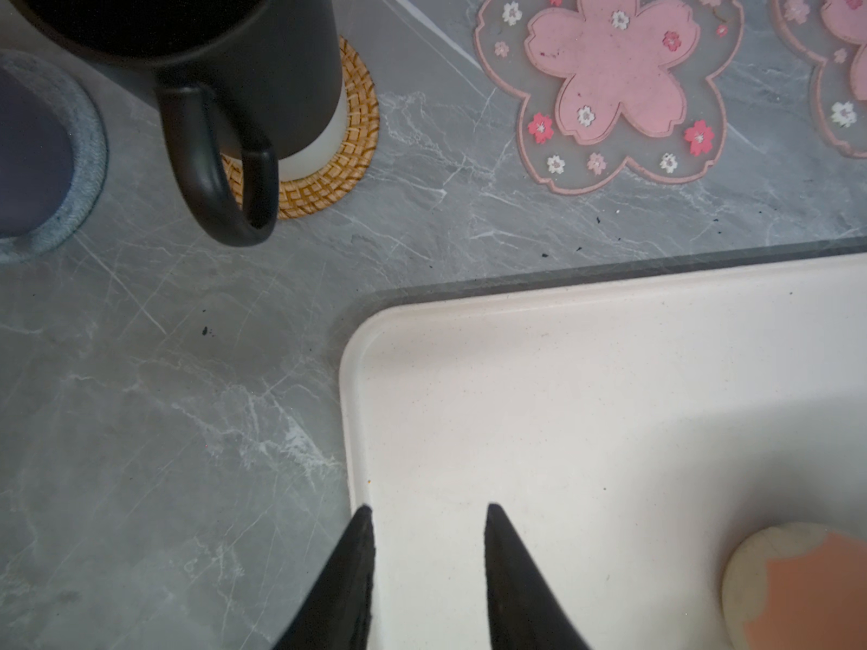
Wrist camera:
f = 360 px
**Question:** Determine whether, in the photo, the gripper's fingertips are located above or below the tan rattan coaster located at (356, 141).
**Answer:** below

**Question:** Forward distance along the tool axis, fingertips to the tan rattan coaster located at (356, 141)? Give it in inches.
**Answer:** 6.2 inches

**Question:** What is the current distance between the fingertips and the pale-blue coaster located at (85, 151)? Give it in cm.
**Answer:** 25.0 centimeters

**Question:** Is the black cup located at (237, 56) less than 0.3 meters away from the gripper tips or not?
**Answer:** yes

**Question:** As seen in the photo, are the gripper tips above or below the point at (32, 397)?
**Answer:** below

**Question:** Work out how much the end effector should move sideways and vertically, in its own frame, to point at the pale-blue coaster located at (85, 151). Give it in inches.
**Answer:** 7.2 inches to the left and 2.9 inches up

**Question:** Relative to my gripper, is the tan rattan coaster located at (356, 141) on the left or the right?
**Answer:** left

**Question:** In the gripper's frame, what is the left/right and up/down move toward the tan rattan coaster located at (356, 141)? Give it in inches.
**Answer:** 1.5 inches to the left and 3.1 inches up

